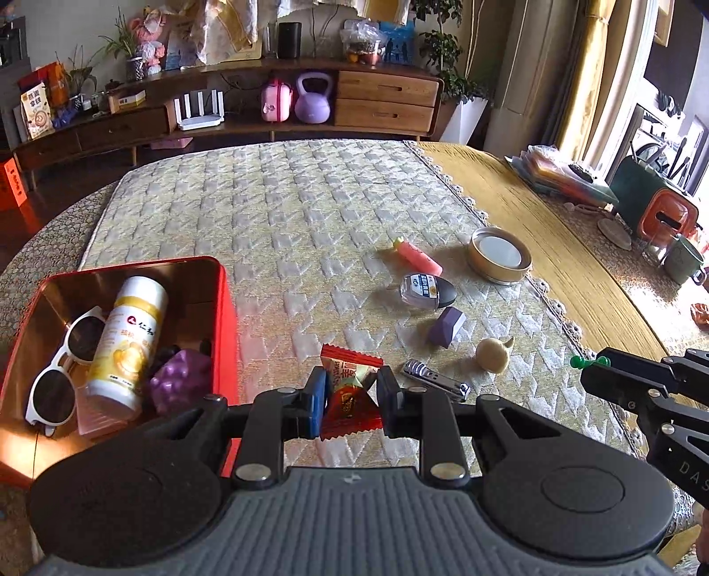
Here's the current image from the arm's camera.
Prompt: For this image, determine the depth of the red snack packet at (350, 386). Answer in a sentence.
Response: The camera sees the red snack packet at (350, 386) at a depth of 14.1 centimeters.

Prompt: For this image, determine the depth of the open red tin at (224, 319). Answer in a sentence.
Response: The camera sees the open red tin at (224, 319) at a depth of 21.0 centimeters.

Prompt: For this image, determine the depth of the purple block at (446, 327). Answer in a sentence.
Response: The camera sees the purple block at (446, 327) at a depth of 26.8 centimeters.

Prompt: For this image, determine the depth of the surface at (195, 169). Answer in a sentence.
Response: The camera sees the surface at (195, 169) at a depth of 42.8 centimeters.

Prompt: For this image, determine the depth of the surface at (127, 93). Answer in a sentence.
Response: The camera sees the surface at (127, 93) at a depth of 116.1 centimeters.

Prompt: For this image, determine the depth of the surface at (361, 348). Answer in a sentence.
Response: The camera sees the surface at (361, 348) at a depth of 26.4 centimeters.

